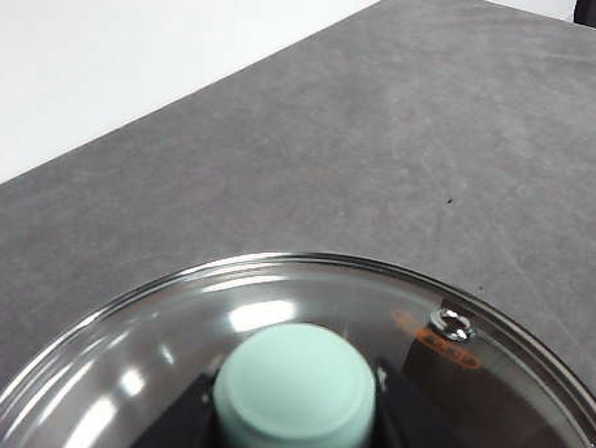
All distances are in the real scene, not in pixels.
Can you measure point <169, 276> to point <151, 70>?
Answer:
41.1 cm
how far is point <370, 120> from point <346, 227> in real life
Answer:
15.2 cm
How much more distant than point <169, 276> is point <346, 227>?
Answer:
24.6 cm
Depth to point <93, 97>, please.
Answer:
51.9 cm
